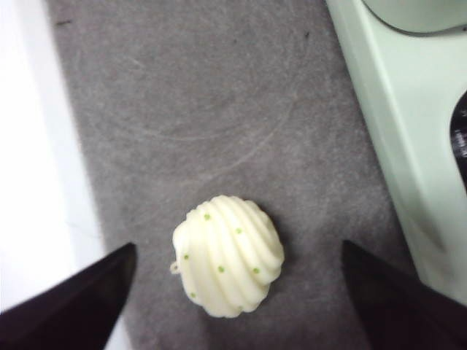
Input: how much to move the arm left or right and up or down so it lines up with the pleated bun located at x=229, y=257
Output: Translate 0.005 m left and 0.019 m down.
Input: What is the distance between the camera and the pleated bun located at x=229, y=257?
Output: Somewhere near 0.153 m.
